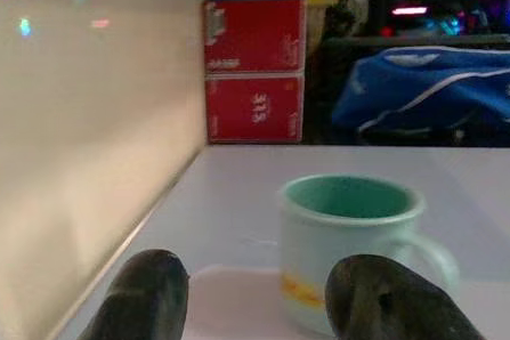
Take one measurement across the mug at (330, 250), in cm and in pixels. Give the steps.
Actual span: about 7.9 cm
Opposite edges: (280, 269), (418, 219)
Span in the image = sqrt((418 - 280)^2 + (269 - 219)^2) = 147 px
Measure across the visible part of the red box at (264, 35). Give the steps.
Actual span: about 14.8 cm
Opposite edges: (204, 37), (303, 34)
Span in the image = sqrt((303 - 204)^2 + (37 - 34)^2) = 99 px
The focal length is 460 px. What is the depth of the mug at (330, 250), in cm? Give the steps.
Depth = focal length * actual span / span in the image = 460 * 7.9 / 147 = 24.7 cm
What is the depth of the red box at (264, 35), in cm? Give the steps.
Depth = focal length * actual span / span in the image = 460 * 14.8 / 99 = 68.8 cm
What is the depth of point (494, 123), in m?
0.717
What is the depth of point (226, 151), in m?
0.683
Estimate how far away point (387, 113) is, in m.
0.758
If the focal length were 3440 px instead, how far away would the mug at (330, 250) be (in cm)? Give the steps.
Depth = focal length * actual span / span in the image = 3440 * 7.9 / 147 = 184.9 cm
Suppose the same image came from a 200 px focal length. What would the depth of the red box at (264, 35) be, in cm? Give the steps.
Depth = focal length * actual span / span in the image = 200 * 14.8 / 99 = 29.9 cm
